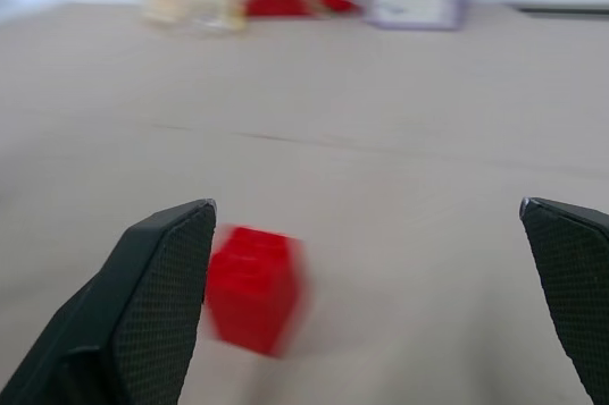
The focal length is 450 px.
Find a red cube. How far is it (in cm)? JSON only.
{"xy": [253, 288], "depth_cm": 15.6}
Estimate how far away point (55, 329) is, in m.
0.058
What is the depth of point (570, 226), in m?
0.082
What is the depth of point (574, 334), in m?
0.081
